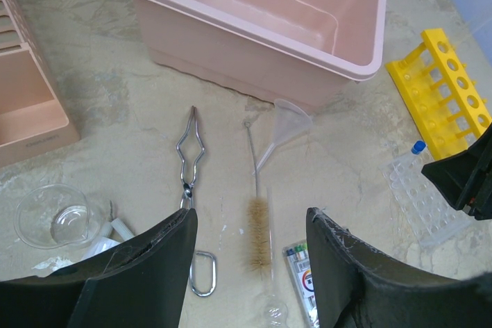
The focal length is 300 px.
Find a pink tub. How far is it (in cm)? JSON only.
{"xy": [277, 46], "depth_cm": 29.8}
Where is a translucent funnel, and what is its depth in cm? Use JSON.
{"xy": [293, 121], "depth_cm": 44.1}
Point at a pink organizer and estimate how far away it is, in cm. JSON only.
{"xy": [19, 126], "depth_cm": 33.5}
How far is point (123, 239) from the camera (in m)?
0.33
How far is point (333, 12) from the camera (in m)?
0.47
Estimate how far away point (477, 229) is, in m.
0.47
